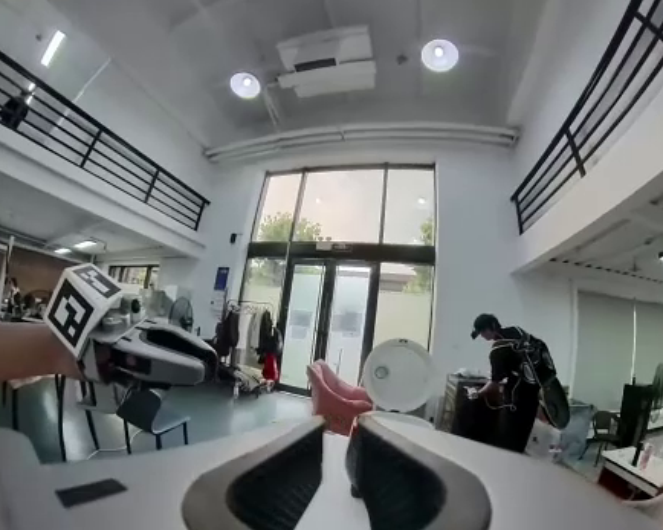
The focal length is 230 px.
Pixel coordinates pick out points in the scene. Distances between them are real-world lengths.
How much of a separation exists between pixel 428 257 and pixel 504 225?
4.454ft

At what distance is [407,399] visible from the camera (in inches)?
27.43

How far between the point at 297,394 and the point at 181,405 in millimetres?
1832

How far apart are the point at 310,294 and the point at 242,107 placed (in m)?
4.362

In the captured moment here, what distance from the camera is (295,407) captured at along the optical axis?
9.573 ft

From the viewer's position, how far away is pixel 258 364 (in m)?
3.349

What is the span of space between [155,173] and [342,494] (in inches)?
197.53

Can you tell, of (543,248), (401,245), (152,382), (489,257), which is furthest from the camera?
(401,245)

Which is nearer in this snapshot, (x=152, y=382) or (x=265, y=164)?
(x=152, y=382)

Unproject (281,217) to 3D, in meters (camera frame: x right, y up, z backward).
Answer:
(-0.982, 0.952, -4.596)

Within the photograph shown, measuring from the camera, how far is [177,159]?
405.3 centimetres

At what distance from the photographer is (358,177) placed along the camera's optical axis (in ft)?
14.566

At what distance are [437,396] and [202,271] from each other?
15.526 feet

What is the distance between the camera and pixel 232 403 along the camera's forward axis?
2693mm

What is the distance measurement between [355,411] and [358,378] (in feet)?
5.403

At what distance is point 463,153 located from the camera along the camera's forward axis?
3.771 m

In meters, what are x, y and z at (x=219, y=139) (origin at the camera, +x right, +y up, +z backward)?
(-2.549, 2.939, -4.877)

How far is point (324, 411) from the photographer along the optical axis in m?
1.798

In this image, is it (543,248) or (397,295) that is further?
(397,295)

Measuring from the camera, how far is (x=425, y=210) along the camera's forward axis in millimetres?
3881

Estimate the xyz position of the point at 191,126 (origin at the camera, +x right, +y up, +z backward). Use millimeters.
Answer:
(-2835, 2942, -4144)

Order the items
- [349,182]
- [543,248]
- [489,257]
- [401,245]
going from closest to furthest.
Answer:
[543,248]
[489,257]
[401,245]
[349,182]

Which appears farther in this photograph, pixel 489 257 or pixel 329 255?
pixel 329 255
